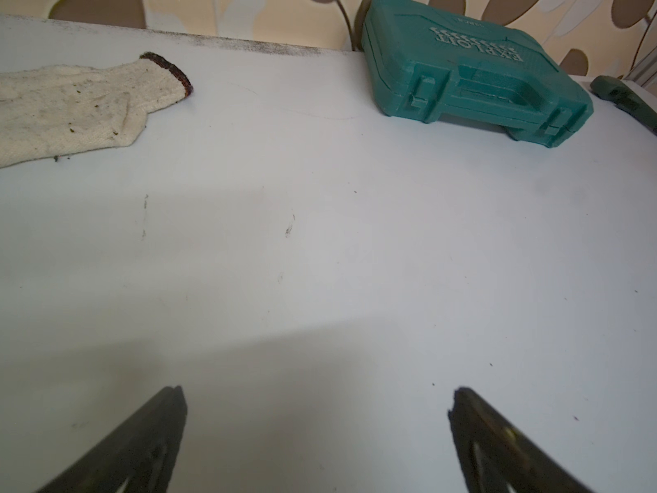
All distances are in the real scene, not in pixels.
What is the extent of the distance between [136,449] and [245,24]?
0.42 metres

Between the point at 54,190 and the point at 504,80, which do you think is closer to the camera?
the point at 54,190

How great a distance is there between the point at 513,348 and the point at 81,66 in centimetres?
41.3

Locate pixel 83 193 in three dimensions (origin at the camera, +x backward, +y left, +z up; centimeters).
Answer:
(-17.4, 16.1, 3.2)

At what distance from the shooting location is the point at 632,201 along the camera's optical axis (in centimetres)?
32.2

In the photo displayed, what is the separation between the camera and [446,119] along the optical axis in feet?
1.09

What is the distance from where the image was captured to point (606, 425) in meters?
0.17

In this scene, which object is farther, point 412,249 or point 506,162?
point 506,162

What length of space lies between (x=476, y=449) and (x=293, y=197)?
17.4 cm

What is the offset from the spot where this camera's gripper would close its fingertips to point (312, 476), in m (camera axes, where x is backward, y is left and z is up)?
(-0.030, 0.004, -0.048)

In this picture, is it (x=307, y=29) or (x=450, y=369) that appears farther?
(x=307, y=29)

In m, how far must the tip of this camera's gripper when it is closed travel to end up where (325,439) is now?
0.05

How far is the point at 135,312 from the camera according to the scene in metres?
0.14

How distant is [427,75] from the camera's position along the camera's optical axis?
0.27 m

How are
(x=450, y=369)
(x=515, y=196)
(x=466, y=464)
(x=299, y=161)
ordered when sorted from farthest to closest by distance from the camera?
(x=515, y=196) > (x=299, y=161) > (x=450, y=369) > (x=466, y=464)

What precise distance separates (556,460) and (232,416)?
174mm

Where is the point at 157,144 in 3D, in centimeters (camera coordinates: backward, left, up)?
(-21.0, 13.5, 7.5)

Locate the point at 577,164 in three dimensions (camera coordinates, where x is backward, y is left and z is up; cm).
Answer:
(-34.4, -30.1, 9.3)

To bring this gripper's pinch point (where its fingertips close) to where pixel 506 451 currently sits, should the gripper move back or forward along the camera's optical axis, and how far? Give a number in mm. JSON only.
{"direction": "back", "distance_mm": 26}

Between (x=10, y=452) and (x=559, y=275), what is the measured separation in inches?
13.56

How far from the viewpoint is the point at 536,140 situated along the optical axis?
13.50 inches

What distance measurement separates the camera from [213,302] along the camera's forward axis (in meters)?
0.16

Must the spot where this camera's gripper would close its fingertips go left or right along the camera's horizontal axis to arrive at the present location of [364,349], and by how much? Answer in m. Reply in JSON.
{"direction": "right", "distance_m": 0.024}

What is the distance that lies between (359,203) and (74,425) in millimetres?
204

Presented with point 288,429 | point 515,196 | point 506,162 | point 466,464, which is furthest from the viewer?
point 506,162

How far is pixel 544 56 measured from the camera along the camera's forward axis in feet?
1.21

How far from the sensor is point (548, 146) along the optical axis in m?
0.35
